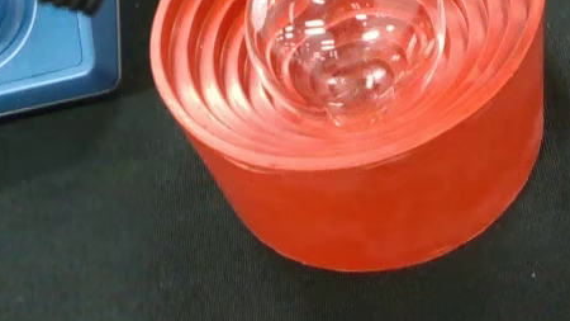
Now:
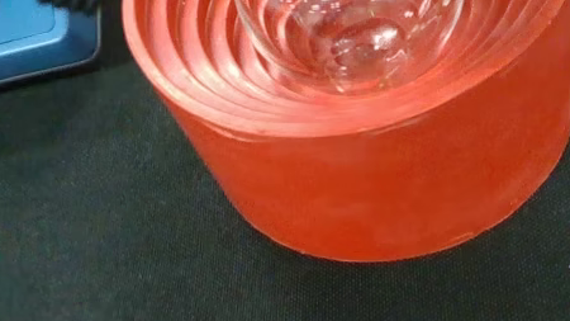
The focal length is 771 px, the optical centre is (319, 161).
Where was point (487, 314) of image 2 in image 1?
[462, 316]
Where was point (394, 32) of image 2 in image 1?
[384, 72]
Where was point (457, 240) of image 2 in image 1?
[438, 253]
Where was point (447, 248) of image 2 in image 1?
[429, 259]
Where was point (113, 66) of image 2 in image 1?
[133, 94]
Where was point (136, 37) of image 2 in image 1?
[162, 81]
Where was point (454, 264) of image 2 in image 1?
[435, 274]
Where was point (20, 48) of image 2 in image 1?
[51, 81]
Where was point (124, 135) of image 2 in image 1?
[143, 157]
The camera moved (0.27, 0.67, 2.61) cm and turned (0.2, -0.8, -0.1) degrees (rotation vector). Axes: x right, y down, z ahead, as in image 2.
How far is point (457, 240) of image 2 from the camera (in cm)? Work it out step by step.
In image 1: (438, 253)
Lens distortion: small
Corrected for the turn = (438, 253) rotated by (-0.2, 0.8, 0.1) degrees = (449, 256)
Shift in y = 256 − 240 = 16 px
Pixels from centre = 256 − 161 = 95 px
Depth = (focal length × move down − pixels from centre × move ahead) ÷ shift = (771 × 0.67 − 95 × 2.61) ÷ 16 = (516.57 − 247.95) ÷ 16 = 268.62 ÷ 16 = 16.8 cm
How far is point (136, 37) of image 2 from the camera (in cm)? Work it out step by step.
In image 1: (162, 81)
Lens distortion: small
Corrected for the turn = (162, 81) rotated by (-0.2, 0.8, 0.1) degrees = (173, 84)
Shift in y = 84 − 37 = 47 px
Pixels from centre = 84 − 161 = -77 px
Depth = (focal length × move down − pixels from centre × move ahead) ÷ shift = (771 × 0.67 − (-77) × 2.61) ÷ 47 = (516.57 − (-200.97)) ÷ 47 = 717.54 ÷ 47 = 15.3 cm
